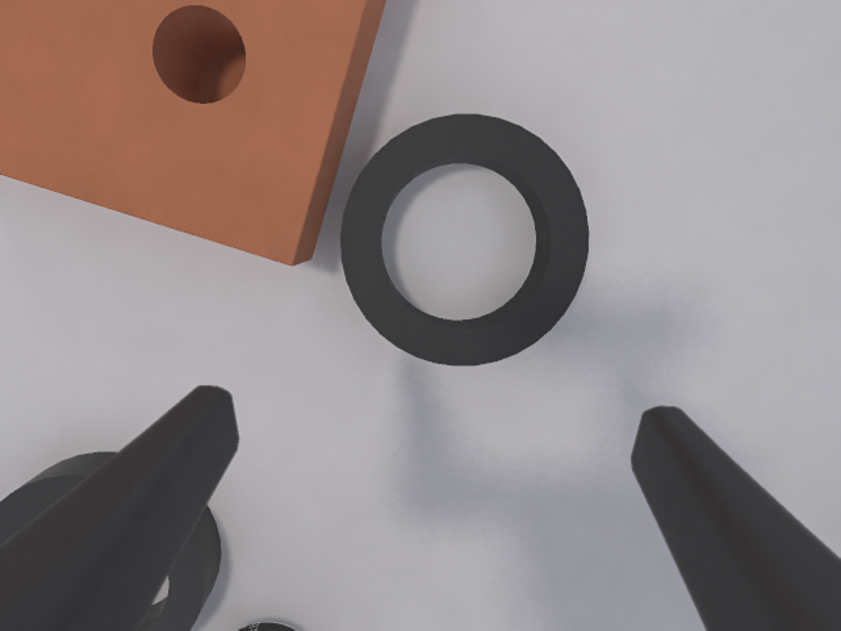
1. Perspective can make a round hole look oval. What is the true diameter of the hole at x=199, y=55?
34 millimeters
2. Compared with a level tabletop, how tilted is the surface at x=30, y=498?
0°
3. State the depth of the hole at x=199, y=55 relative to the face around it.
43 millimeters
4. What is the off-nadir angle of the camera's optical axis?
10°
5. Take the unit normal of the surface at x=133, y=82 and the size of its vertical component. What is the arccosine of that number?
0°
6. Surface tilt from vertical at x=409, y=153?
90°
